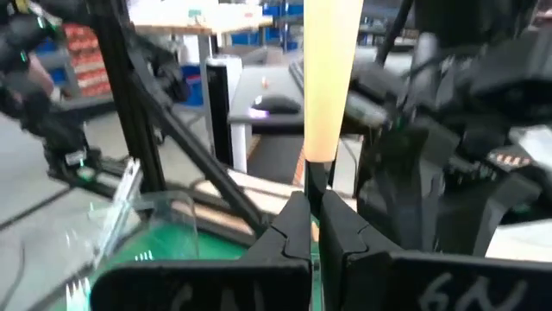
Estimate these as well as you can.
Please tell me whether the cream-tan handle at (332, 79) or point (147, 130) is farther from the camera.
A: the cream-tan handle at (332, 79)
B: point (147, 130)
B: point (147, 130)

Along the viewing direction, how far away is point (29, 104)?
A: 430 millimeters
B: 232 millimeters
A: 430 millimeters

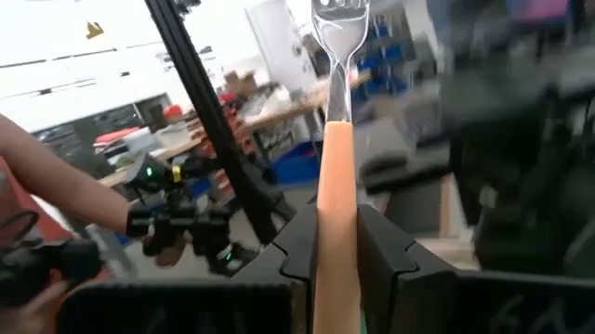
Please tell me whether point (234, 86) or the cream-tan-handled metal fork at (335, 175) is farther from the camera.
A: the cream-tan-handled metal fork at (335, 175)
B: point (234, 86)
B: point (234, 86)

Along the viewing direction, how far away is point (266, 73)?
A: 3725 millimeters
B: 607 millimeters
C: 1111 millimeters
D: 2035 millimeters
A: 3725 millimeters

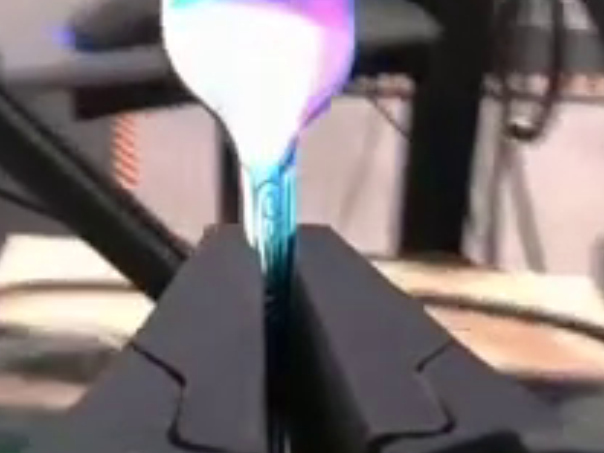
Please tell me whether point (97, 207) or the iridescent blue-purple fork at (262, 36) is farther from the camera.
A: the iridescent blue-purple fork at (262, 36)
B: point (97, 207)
B: point (97, 207)

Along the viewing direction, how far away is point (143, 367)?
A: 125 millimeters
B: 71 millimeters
B: 71 millimeters

